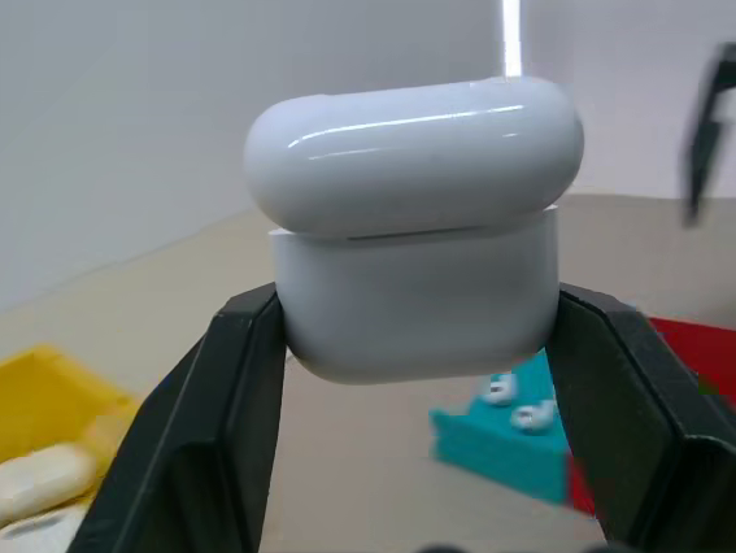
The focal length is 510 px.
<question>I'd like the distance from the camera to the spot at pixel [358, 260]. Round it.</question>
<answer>8 cm</answer>
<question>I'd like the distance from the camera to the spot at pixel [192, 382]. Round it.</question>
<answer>7 cm</answer>
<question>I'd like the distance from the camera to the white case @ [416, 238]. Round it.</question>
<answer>8 cm</answer>
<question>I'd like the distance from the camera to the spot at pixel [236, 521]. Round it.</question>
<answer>7 cm</answer>
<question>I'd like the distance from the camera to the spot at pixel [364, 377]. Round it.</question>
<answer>9 cm</answer>
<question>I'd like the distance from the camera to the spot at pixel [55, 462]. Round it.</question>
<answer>28 cm</answer>
